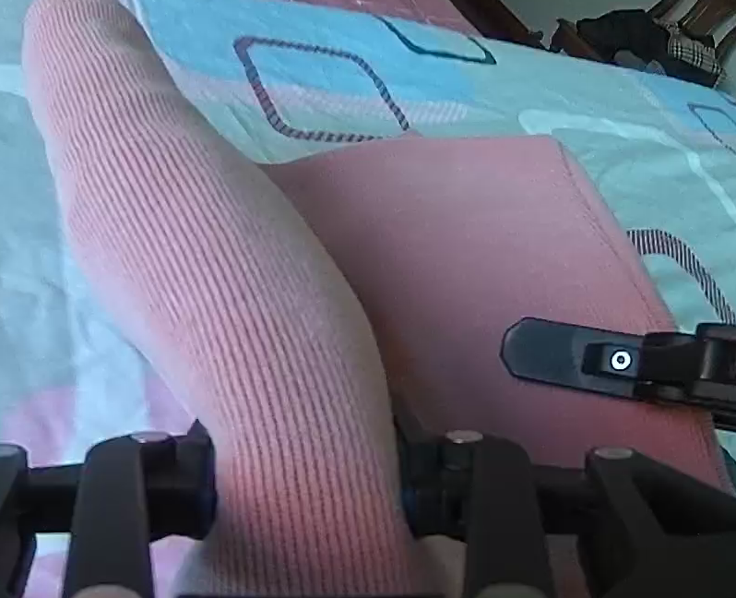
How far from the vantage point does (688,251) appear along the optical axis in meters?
0.489

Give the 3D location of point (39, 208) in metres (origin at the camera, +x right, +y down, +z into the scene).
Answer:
(-0.136, -0.036, 0.260)

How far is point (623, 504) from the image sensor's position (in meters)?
0.084

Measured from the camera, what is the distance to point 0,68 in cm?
30.2

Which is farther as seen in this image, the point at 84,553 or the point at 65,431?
the point at 65,431

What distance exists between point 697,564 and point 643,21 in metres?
2.361

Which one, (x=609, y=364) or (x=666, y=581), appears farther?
(x=609, y=364)

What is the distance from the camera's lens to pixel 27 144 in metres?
0.278

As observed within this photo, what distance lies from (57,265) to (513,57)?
479 mm

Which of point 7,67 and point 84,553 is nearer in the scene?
point 84,553

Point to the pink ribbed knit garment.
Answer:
(236, 282)

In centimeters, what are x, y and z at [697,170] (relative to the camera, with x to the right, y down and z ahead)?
(32.4, -11.9, 60.7)

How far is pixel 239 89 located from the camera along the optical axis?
379 mm

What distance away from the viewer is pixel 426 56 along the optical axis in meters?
0.517

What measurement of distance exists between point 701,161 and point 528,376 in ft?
1.826

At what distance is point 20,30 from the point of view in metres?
0.328

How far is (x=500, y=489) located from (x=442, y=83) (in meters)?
0.448

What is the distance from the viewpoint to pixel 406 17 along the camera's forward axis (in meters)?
1.119
